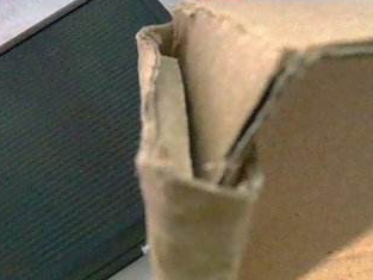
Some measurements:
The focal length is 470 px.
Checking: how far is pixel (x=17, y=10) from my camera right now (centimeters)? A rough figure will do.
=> 49
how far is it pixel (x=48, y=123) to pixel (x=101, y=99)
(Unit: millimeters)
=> 43
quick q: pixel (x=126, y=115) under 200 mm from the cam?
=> no
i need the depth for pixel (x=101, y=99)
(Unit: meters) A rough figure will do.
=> 0.35
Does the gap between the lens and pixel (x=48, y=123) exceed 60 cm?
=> no
